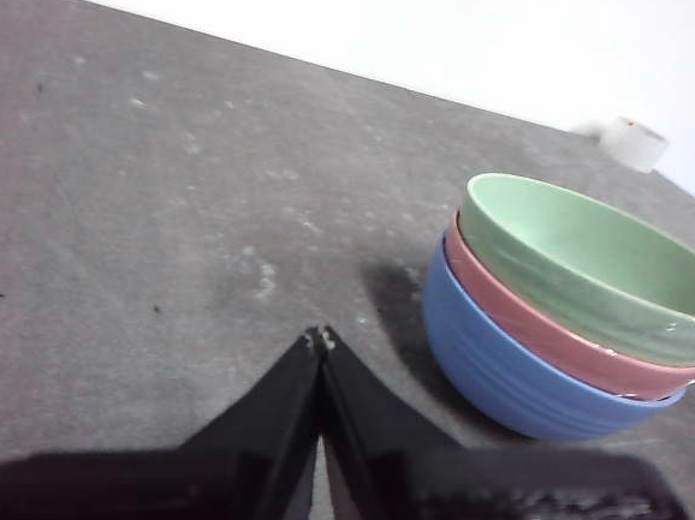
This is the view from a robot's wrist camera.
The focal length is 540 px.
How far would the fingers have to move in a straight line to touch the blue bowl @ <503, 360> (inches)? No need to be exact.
~6 in
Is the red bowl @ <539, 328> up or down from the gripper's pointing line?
down
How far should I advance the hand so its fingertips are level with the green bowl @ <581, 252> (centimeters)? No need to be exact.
~22 cm
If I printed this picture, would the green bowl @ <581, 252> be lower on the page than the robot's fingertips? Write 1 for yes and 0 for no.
0
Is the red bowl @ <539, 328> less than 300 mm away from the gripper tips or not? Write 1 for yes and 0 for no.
1
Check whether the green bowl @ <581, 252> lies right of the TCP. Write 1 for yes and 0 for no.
1
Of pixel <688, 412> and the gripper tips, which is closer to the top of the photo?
the gripper tips
